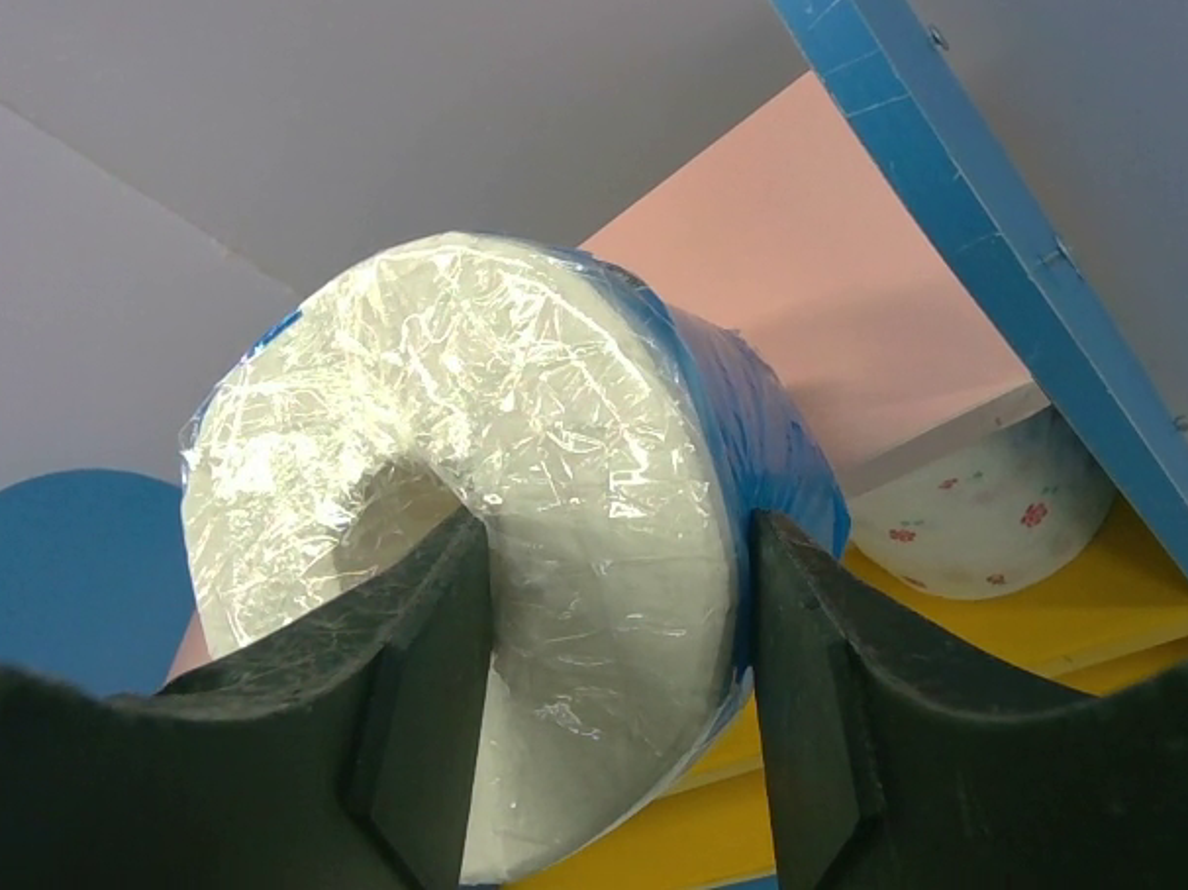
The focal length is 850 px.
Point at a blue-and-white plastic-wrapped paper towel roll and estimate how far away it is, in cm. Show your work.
Location: (487, 379)
Opposite edges: (284, 321), (724, 720)
Apparent size = √((724 − 284)² + (720 − 321)²) = 594 px
Actual size ≈ 10.2 cm
Depth = focal length × actual size / apparent size = 850 × 10.2 / 594 = 14.6 cm
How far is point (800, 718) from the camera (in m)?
0.100
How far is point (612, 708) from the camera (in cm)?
12.9
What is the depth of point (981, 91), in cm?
38.1
